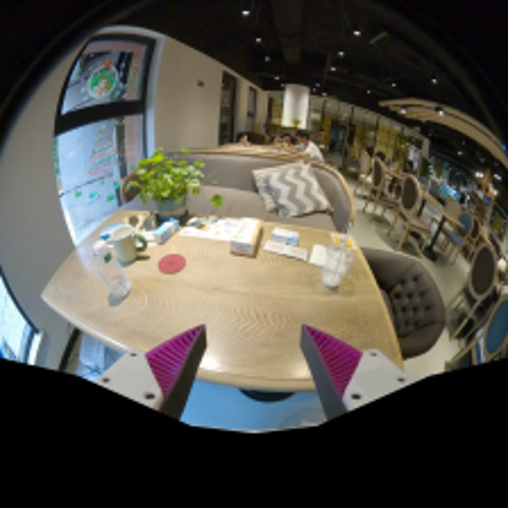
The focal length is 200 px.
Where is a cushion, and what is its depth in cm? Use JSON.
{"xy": [291, 189], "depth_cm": 134.2}
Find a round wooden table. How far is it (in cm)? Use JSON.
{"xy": [227, 307], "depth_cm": 46.5}
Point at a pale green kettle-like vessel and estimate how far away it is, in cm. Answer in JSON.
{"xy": [130, 243], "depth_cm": 52.3}
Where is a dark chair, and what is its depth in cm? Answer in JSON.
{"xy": [409, 291], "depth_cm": 73.7}
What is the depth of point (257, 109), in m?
4.991
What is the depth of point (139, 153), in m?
1.615
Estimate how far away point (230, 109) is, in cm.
363.7
